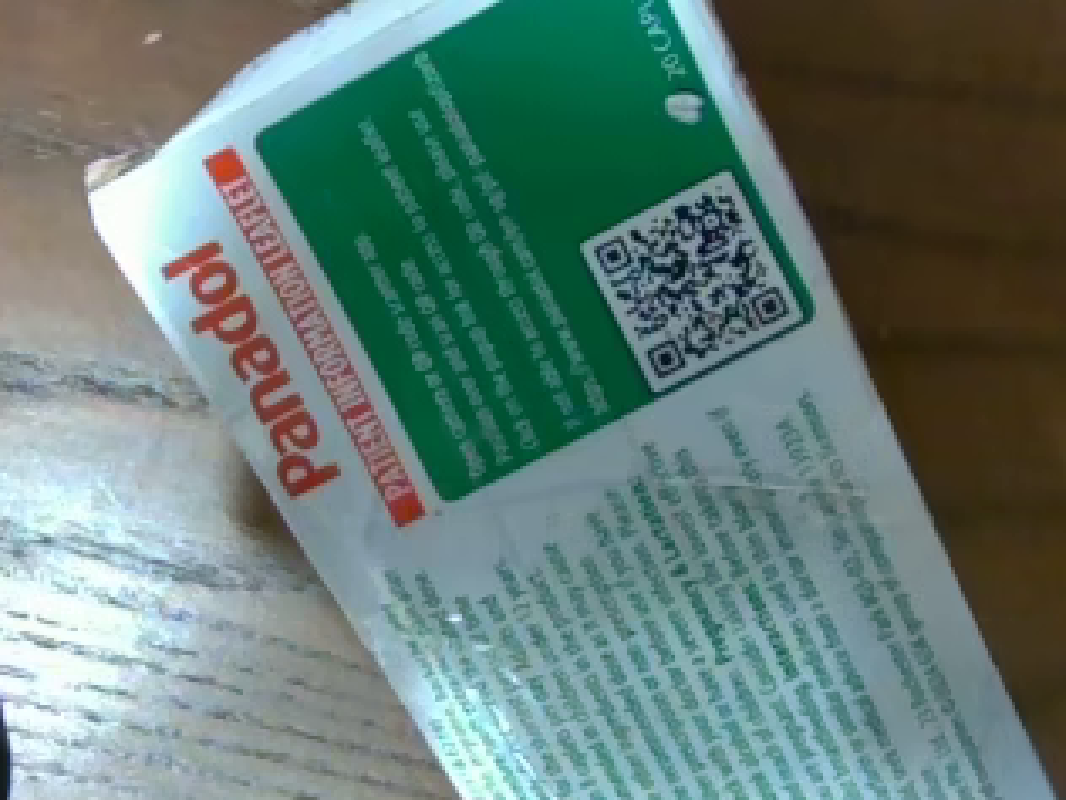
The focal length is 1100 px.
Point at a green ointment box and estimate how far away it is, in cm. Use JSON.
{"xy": [467, 251], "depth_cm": 8.6}
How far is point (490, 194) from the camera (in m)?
0.086
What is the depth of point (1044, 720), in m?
0.123
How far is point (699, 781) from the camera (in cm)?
9.3
